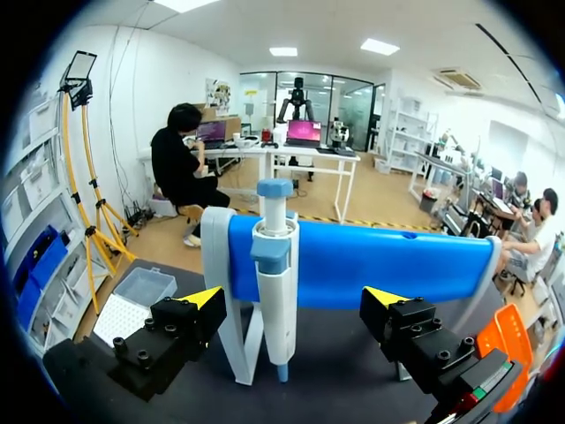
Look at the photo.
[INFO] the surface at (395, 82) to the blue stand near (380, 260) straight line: 16 ft
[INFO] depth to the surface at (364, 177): 11 ft
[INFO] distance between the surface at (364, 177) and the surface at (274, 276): 12 ft
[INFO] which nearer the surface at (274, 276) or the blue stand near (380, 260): the surface at (274, 276)
